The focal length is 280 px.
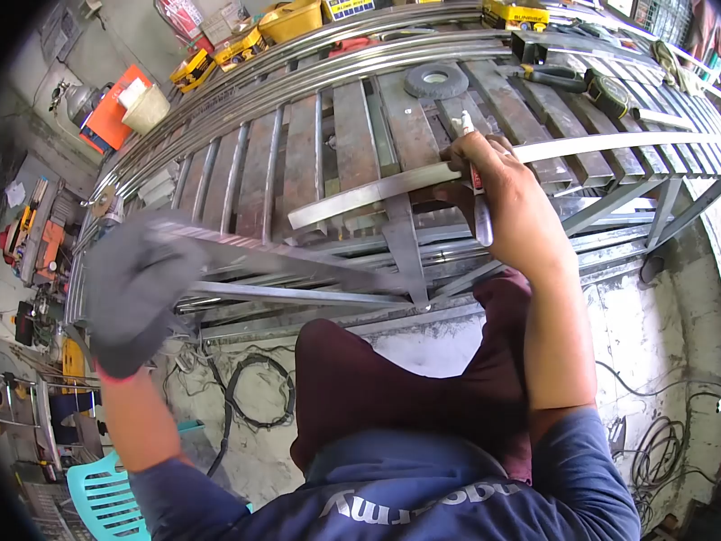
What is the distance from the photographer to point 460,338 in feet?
3.42

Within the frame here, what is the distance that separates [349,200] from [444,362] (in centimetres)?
93.1

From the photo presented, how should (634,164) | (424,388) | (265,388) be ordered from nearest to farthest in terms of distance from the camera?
(634,164) < (424,388) < (265,388)

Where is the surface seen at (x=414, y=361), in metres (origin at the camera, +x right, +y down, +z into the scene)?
(0.212, 0.363, 1.054)

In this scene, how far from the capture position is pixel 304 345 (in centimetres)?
67.2

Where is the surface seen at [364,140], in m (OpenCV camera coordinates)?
(0.003, -0.166, 0.328)

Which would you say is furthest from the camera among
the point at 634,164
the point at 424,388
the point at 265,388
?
the point at 265,388

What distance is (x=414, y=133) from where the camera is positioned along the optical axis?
0.31 metres

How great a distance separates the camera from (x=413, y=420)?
446mm

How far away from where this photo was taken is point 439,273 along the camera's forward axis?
0.93 metres

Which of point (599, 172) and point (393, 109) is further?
point (393, 109)

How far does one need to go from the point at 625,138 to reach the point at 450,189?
0.31m

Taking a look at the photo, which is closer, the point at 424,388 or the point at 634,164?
the point at 634,164

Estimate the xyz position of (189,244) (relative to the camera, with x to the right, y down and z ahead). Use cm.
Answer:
(-10.4, -1.6, 14.5)

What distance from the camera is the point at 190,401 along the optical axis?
1285 mm

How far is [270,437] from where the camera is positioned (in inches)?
42.54

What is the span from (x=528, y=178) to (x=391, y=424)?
1.519 ft

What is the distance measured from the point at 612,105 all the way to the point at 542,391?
0.44m

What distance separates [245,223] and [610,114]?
0.57 metres

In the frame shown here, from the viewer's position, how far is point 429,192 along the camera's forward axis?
26.9 cm

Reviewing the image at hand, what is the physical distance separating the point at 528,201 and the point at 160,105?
38.16 inches

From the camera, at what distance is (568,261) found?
212 mm
